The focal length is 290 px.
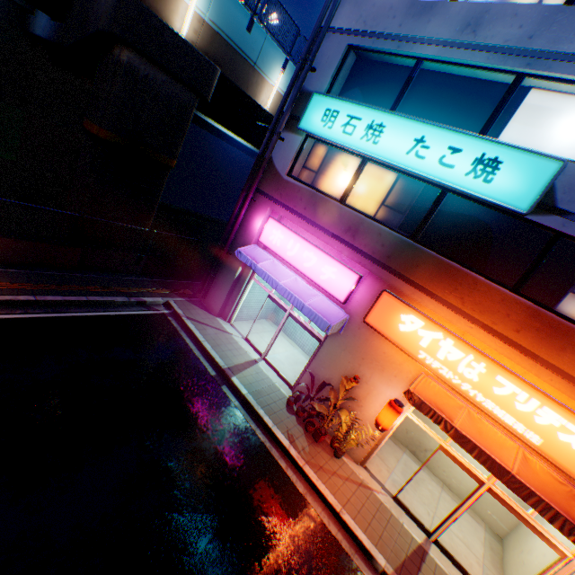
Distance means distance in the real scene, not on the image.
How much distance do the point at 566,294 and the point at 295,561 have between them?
8.58 m

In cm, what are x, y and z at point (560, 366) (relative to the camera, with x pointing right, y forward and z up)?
(599, 632, -173)

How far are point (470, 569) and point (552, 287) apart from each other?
7.81m

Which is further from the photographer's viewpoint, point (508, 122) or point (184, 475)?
point (508, 122)

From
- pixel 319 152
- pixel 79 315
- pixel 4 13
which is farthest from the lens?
pixel 4 13

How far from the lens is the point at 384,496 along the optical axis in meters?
8.57

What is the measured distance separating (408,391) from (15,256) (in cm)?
1284

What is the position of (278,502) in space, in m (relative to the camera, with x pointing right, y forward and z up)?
(-0.21, 7.09, -5.30)

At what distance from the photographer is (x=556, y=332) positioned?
638 cm

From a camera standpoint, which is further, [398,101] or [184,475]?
[398,101]

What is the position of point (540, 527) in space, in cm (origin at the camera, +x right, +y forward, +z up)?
(589, 670, -560)

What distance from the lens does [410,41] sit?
8.49 metres

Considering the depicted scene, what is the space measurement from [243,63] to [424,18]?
26.8 ft

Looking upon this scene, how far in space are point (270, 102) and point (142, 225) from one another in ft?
30.1

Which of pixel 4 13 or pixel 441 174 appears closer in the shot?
pixel 441 174

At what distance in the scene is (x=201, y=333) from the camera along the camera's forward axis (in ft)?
37.2

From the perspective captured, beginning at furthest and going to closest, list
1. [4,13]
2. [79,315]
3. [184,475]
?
[4,13] → [79,315] → [184,475]

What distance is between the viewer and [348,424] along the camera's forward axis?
918 cm

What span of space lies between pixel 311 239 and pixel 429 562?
390 inches

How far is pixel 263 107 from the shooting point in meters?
15.1

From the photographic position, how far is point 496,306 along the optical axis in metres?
7.02

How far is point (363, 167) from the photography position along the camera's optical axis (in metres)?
9.85

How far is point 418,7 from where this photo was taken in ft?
27.6
